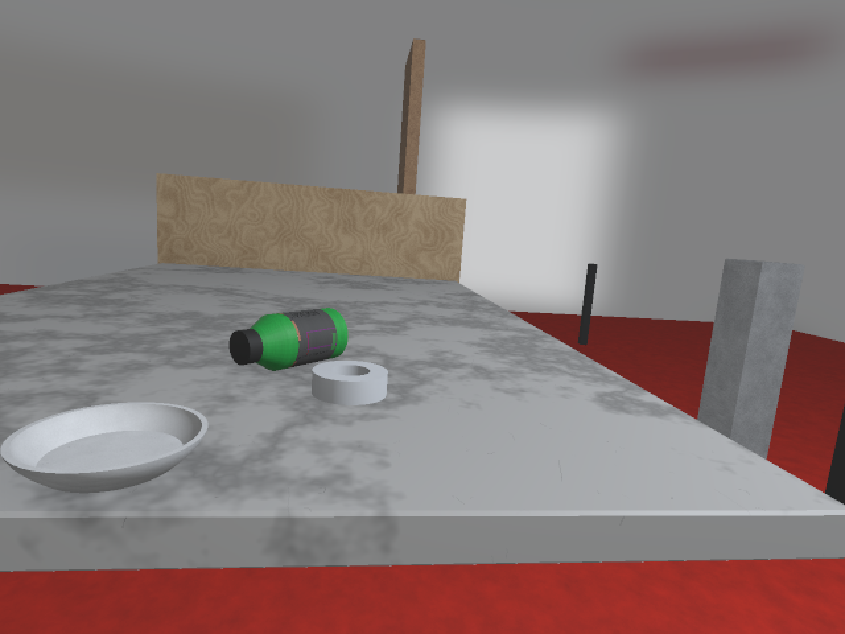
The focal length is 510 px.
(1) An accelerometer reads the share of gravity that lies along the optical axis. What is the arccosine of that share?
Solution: 80 deg
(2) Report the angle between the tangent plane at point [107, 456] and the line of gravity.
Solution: 90 deg
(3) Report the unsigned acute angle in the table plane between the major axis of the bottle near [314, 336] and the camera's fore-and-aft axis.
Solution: 35 deg
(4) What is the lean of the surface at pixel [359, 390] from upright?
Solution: 0 deg
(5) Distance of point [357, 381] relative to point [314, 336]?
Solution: 99 mm
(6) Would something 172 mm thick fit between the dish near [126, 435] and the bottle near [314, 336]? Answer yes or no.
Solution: No
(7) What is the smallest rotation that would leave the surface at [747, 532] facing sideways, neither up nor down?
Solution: 0 deg
